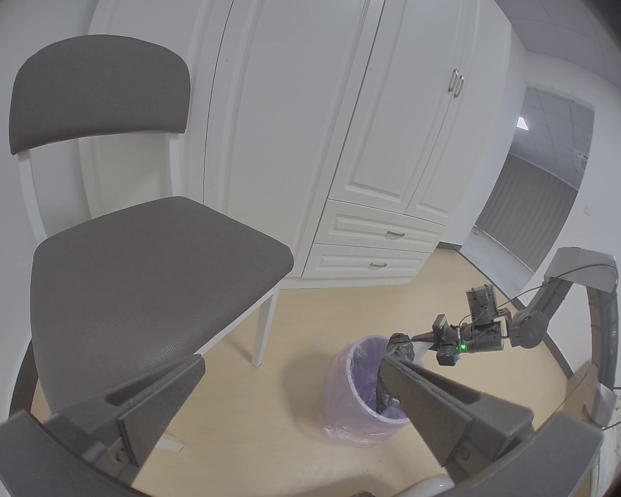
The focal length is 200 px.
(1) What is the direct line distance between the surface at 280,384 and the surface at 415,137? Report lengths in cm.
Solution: Around 96.8 centimeters
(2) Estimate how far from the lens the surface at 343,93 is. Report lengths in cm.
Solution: Around 48.5 centimeters
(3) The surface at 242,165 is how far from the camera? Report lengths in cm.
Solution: Around 51.8 centimeters
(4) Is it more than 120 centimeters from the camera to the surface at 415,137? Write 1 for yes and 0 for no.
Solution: 0
